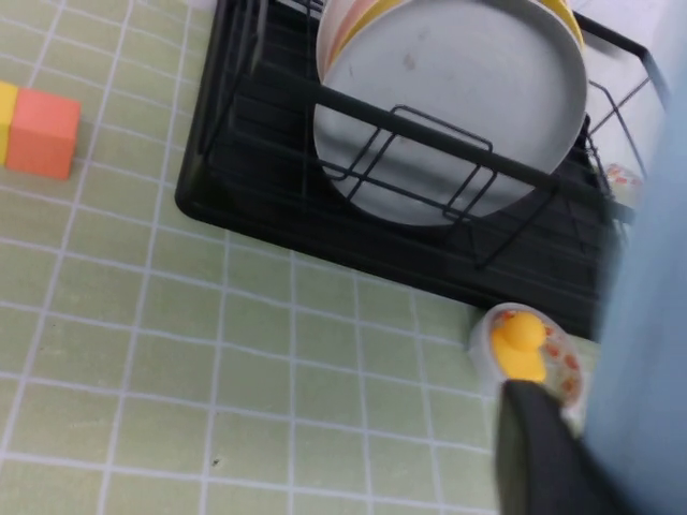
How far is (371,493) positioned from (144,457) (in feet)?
0.437

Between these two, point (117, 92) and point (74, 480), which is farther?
point (117, 92)

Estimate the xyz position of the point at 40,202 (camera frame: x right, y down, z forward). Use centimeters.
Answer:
(-19.2, -4.1, 41.9)

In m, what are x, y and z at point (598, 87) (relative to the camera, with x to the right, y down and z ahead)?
(0.298, -0.207, 0.753)

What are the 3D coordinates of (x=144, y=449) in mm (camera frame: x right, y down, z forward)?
(-104, 97, 347)

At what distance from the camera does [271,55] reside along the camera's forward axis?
610 mm

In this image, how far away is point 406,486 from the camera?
1.305 feet

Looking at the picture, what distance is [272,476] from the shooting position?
366mm

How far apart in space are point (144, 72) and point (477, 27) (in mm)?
280

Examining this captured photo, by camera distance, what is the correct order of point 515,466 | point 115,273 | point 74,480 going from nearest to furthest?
point 515,466 < point 74,480 < point 115,273

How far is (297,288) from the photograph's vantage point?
0.464 m

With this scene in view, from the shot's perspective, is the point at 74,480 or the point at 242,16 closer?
the point at 74,480

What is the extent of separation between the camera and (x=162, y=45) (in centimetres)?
58.0

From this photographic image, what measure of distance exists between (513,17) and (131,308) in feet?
0.998

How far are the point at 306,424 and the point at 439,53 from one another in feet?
0.855

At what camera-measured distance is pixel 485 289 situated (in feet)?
1.701

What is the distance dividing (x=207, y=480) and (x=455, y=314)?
24.5 centimetres

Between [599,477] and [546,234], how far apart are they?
54.9cm

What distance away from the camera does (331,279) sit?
48.3 centimetres

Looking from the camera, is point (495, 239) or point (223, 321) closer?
point (223, 321)

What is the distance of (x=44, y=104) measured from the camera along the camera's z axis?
42.1 centimetres

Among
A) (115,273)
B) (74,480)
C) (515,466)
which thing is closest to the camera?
(515,466)

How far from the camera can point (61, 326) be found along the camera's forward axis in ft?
1.217
